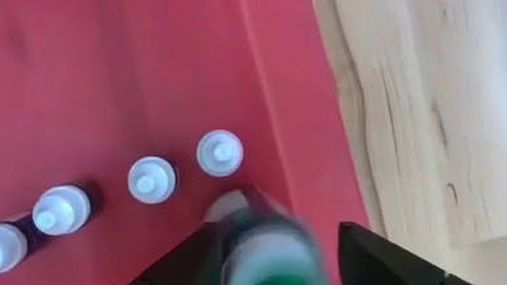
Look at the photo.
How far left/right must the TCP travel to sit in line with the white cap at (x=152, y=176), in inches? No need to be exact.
It comes to 2 in left.
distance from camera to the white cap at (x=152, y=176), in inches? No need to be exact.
I'd say 6 in.
